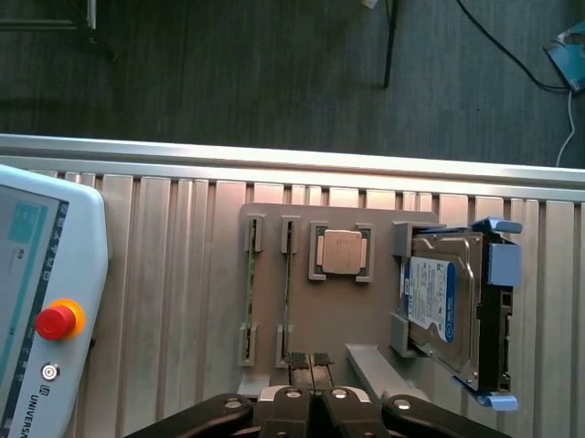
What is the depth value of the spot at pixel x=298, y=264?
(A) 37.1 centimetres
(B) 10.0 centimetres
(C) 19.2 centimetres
(A)

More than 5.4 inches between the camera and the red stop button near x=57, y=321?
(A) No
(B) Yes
(B)

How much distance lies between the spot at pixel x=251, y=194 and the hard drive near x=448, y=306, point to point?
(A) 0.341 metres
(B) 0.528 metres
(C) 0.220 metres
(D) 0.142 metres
(C)

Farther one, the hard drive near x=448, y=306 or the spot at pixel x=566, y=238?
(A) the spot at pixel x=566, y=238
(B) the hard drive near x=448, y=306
(A)

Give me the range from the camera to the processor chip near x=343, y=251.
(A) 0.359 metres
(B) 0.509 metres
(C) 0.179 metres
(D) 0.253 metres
(A)

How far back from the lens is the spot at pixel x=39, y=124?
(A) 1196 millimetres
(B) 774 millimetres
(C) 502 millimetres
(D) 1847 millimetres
(A)

